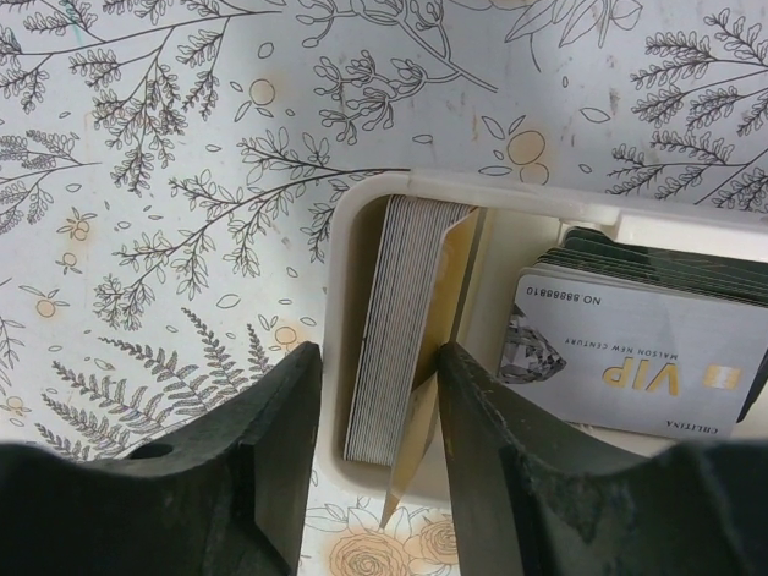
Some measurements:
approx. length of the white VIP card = 8.6 cm
